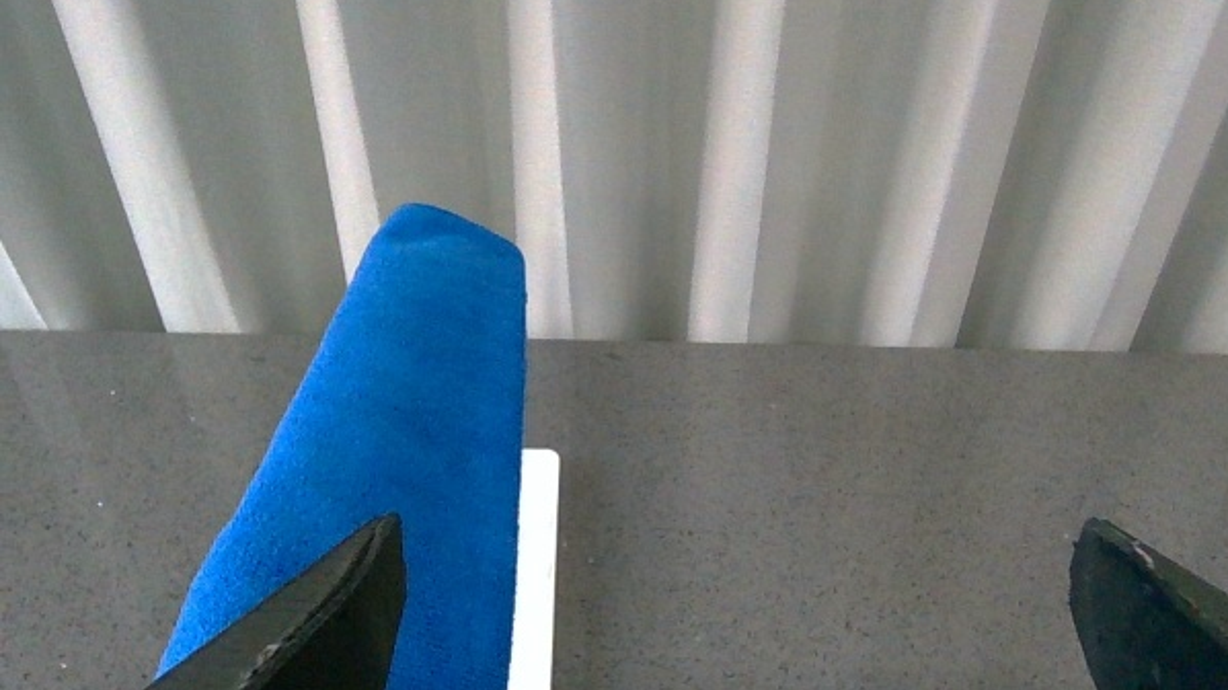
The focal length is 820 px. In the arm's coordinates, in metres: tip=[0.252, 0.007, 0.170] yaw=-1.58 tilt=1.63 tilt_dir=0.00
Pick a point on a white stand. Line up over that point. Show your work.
White stand: at (532, 633)
Spot straight below the gripper: below the image
Gap right in the image ≈ -0.066 m
Gap up in the image ≈ 0.241 m
Image right, in the arm's axes = (cos(yaw), sin(yaw)) = (cos(-1.58), sin(-1.58)) = (-0.009, -1.000)
Image up, in the arm's axes = (-sin(yaw), cos(yaw)) = (1.000, -0.009)
Move = gap right × image right + gap up × image up = -0.066 × (-0.009, -1.000) + 0.241 × (1.000, -0.009) = (0.242, 0.064) m
Target = tip + move = (0.252, 0.007) + (0.242, 0.064) = (0.494, 0.071) m
Distance to move = √(0.242² + 0.064²) = 0.250 m
Lined up to begin with (within 0.02 m)? 0.250 ≥ 0.02, so no
